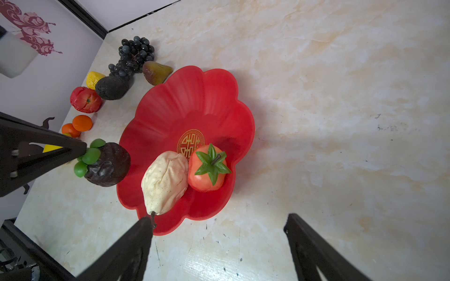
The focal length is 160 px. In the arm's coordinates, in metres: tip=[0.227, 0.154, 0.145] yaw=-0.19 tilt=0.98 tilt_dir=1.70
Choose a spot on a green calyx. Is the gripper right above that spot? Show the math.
Green calyx: pixel (213, 166)
Spot straight below the gripper: (263, 221)
Offset right in the picture ≈ -0.044 m
Offset up in the picture ≈ 0.058 m
Picture right, in the arm's axes = (cos(yaw), sin(yaw)) = (cos(-0.19), sin(-0.19)) = (0.982, -0.189)
Picture up, in the arm's axes = (-sin(yaw), cos(yaw)) = (0.189, 0.982)
Move = offset right × picture right + offset up × picture up = -0.044 × (0.982, -0.189) + 0.058 × (0.189, 0.982) = (-0.032, 0.065) m
Target = tip + move = (0.227, 0.154) + (-0.032, 0.065) = (0.195, 0.219) m
Length of the move = √((-0.032)² + 0.065²) = 0.072 m
Lined up (within 0.02 m)? 0.072 ≥ 0.02, so no
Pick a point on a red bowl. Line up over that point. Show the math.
Red bowl: pixel (191, 112)
Spot straight below the gripper: (263, 221)
Offset right in the picture ≈ -0.121 m
Offset up in the picture ≈ 0.181 m
Picture right, in the arm's axes = (cos(yaw), sin(yaw)) = (cos(-0.19), sin(-0.19)) = (0.982, -0.189)
Picture up, in the arm's axes = (-sin(yaw), cos(yaw)) = (0.189, 0.982)
Move = offset right × picture right + offset up × picture up = -0.121 × (0.982, -0.189) + 0.181 × (0.189, 0.982) = (-0.085, 0.201) m
Target = tip + move = (0.227, 0.154) + (-0.085, 0.201) = (0.142, 0.355) m
Length of the move = √((-0.085)² + 0.201²) = 0.218 m
Lined up to begin with (within 0.02 m)? 0.218 ≥ 0.02, so no
